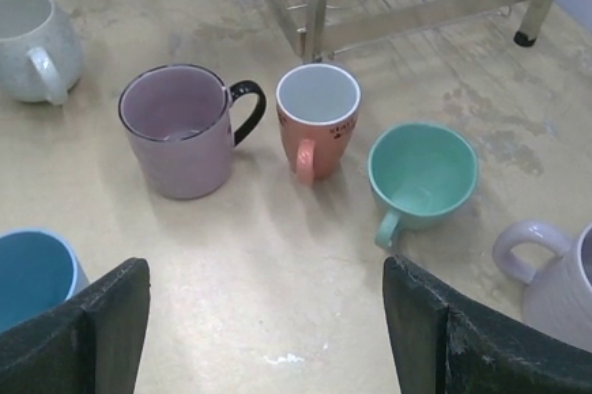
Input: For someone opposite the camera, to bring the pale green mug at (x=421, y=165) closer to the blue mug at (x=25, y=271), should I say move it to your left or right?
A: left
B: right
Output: B
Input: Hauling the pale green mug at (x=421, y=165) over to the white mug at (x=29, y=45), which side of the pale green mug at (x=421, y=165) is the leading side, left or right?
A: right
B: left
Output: B
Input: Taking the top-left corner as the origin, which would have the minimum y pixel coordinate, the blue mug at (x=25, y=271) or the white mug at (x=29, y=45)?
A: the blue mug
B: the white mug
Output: B
